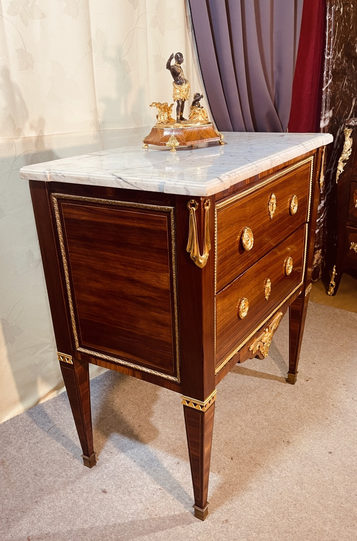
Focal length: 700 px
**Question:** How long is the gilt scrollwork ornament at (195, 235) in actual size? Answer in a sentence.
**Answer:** The length of the gilt scrollwork ornament at (195, 235) is about 0.17 metres.

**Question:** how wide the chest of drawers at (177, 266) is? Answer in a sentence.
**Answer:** Side to side, the width of the chest of drawers at (177, 266) is about 0.91 metres.

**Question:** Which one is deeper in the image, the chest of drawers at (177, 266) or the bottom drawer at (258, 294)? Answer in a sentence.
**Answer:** Given the bottom drawer at (258, 294) and the chest of drawers at (177, 266), the farther one from the lens is the bottom drawer.

